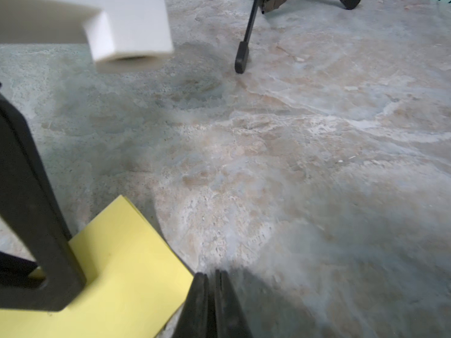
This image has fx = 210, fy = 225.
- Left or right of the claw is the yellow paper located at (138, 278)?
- left
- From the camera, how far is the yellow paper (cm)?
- 9.8 cm
